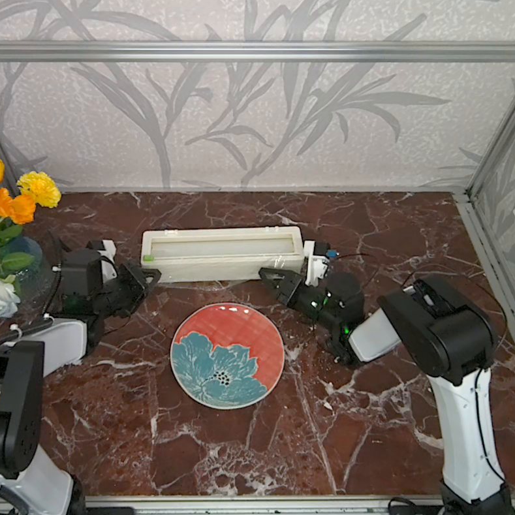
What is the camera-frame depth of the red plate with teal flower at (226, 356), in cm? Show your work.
Opposite edges: (202, 308), (251, 403)
Physical size ≈ 20.8 cm
Size in pixels = √((251 - 202)² + (403 - 308)²) = 107 px
Focal length ≈ 480 px
Depth = focal length · physical size / size in pixels = 480 · 20.8 / 107 = 93.3 cm
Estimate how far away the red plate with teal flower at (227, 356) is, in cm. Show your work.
Opposite edges: (177, 382), (277, 330)
Physical size ≈ 21.7 cm
Size in pixels = √((277 - 177)² + (382 - 330)²) = 113 px
Depth = focal length · physical size / size in pixels = 480 · 21.7 / 113 = 92.2 cm
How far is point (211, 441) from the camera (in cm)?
84.3
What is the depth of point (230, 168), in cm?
122.4
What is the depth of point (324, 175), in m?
1.242
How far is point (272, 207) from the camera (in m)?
1.207
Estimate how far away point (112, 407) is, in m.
0.882
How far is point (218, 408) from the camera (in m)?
0.857
